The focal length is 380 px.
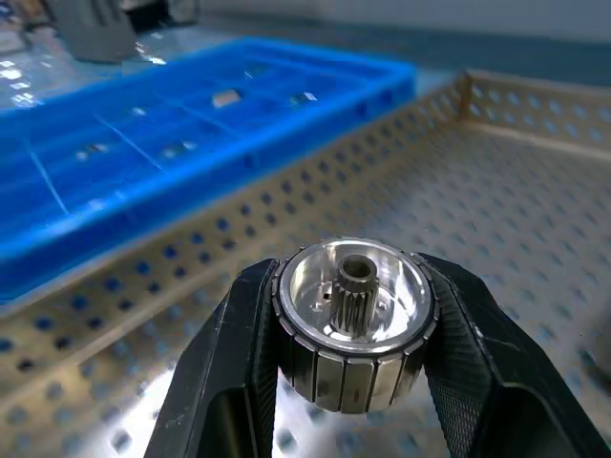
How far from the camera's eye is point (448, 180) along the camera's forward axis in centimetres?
24.3

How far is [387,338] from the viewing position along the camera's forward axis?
0.231ft

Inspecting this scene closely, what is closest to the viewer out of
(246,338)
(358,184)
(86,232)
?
(246,338)

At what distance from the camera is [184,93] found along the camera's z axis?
1.226 ft

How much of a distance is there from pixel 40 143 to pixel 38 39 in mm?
908

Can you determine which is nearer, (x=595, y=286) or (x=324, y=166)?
(x=595, y=286)

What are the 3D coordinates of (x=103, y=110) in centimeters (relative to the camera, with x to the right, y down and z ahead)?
(-17.3, -11.1, 34.0)

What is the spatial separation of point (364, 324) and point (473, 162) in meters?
0.221

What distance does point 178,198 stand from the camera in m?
0.179

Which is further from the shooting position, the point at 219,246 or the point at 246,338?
the point at 219,246

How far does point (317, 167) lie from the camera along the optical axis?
0.736 feet

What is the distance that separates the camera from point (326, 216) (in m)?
0.229

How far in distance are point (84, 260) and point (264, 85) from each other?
9.92 inches

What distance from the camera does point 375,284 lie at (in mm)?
73

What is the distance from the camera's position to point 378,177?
10.07 inches

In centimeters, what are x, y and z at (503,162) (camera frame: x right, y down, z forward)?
(14.2, -4.7, 25.2)

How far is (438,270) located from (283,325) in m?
0.037
